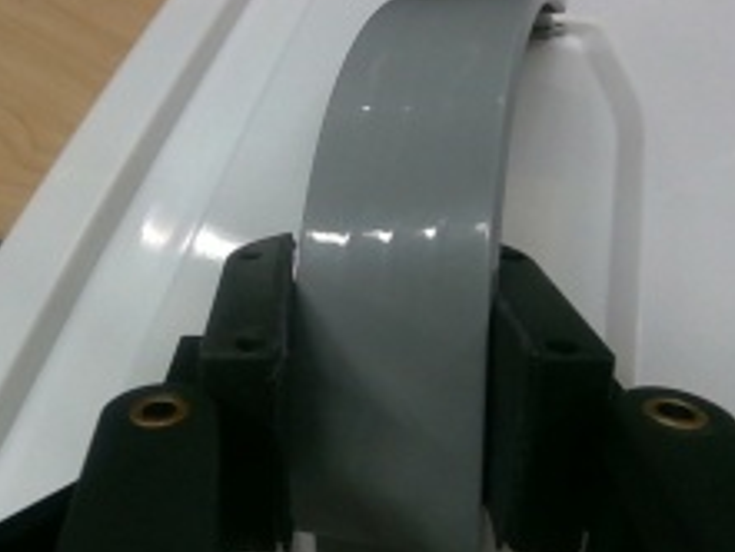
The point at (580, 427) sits 8cm from the camera.
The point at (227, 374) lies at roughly 7cm from the camera.
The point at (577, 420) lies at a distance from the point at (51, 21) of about 42cm.
